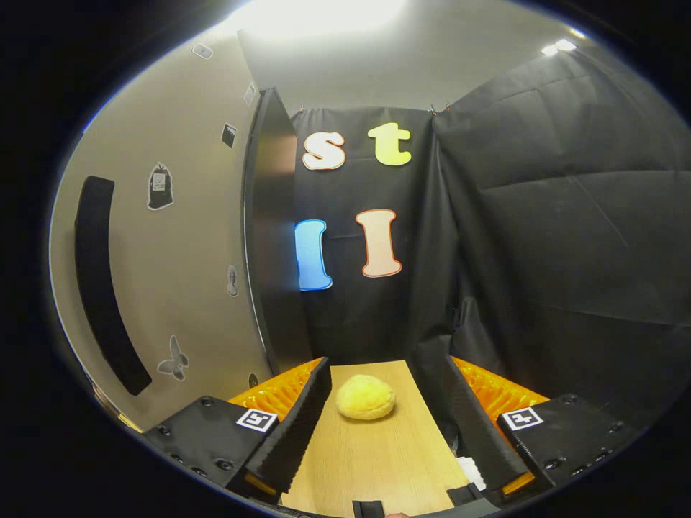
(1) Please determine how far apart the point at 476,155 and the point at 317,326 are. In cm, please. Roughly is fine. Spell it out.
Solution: ninety centimetres
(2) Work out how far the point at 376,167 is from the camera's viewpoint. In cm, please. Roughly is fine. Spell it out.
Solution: eighty-six centimetres
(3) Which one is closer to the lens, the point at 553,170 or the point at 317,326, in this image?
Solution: the point at 553,170
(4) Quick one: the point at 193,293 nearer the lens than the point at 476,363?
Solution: yes
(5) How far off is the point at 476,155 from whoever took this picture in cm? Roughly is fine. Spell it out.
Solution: sixty centimetres
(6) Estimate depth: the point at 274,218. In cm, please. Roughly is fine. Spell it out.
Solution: forty-eight centimetres
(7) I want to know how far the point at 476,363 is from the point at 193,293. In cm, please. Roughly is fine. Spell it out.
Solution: eighty-four centimetres
